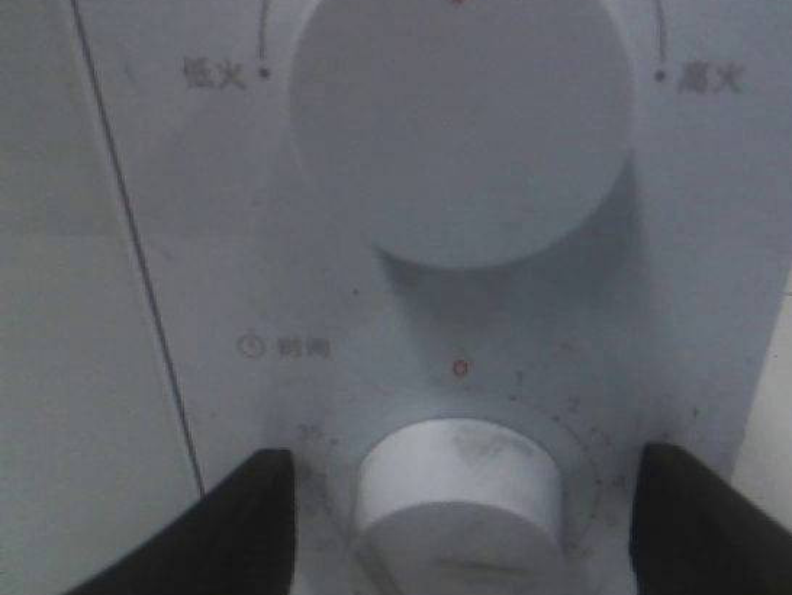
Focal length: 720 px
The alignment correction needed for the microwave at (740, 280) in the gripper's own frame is 0.040 m right and 0.039 m up.
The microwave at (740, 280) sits 0.105 m from the camera.
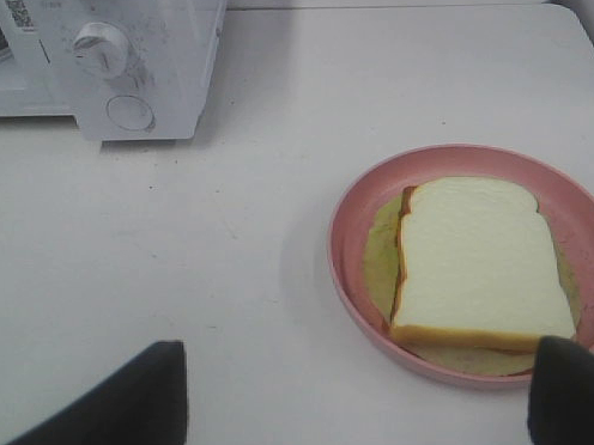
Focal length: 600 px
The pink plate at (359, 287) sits 0.417 m from the camera.
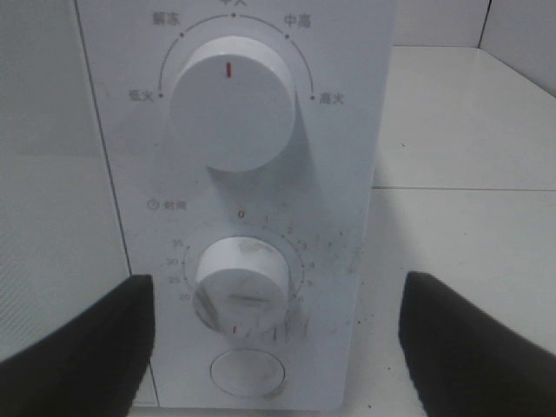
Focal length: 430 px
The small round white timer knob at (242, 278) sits 0.156 m from the camera.
